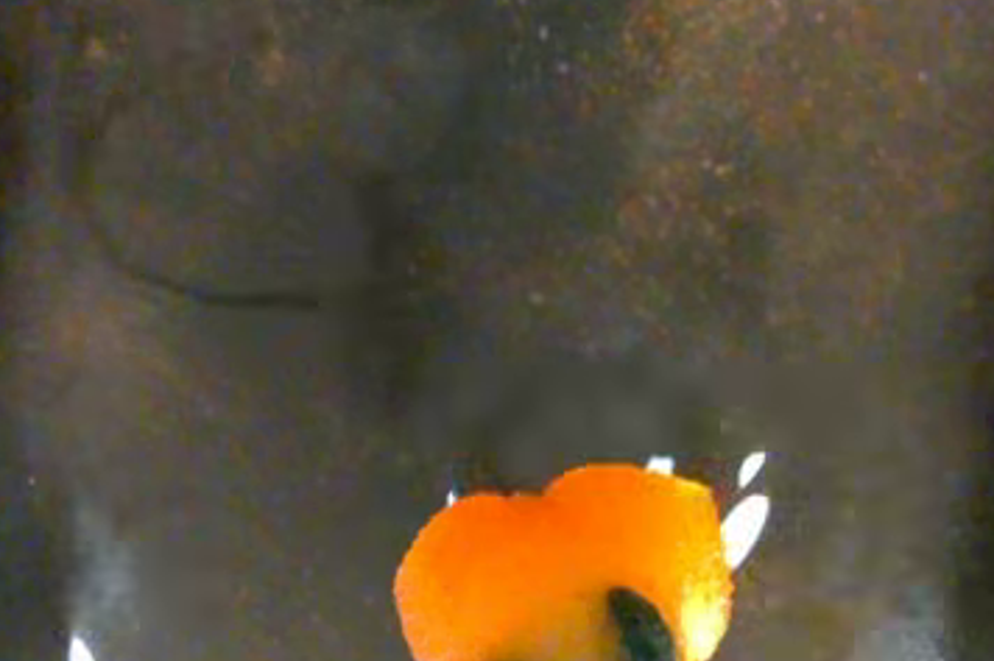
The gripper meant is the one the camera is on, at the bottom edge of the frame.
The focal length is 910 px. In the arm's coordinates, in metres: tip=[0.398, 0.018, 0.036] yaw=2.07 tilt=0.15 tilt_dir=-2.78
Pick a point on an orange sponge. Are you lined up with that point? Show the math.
Orange sponge: pixel (562, 581)
Going straight down, the gripper lands at: (577, 474)
Gap right in the image ≈ -0.002 m
Gap up in the image ≈ 0.013 m (as if seen from straight overhead; perspective puts the point's pixel below the landing spot)
Image right, in the arm's axes = (cos(yaw), sin(yaw)) = (cos(2.07), sin(2.07)) = (-0.479, 0.878)
Image up, in the arm's axes = (-sin(yaw), cos(yaw)) = (-0.878, -0.479)
Move = gap right · image right + gap up · image up = -0.002 · (-0.479, 0.878) + 0.013 · (-0.878, -0.479) = (-0.010, -0.008) m
New position = tip + move = (0.398, 0.018) + (-0.010, -0.008) = (0.388, 0.010) m
Length of the move = √((-0.010)² + (-0.008)²) = 0.013 m
Lined up (within 0.02 m)? 0.013 < 0.02, so yes
